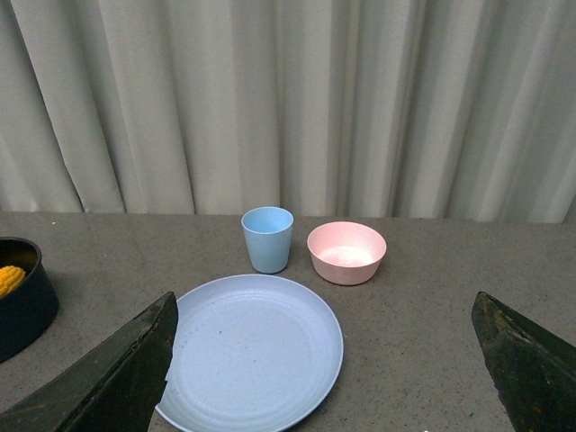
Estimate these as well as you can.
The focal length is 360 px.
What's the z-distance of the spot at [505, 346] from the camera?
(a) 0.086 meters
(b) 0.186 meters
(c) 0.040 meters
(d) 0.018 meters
a

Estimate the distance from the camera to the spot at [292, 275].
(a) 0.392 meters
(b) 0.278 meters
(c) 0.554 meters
c

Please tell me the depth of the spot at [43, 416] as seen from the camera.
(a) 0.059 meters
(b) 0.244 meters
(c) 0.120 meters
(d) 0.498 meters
a

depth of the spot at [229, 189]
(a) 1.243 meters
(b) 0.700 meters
b

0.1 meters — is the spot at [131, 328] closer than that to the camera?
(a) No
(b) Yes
b

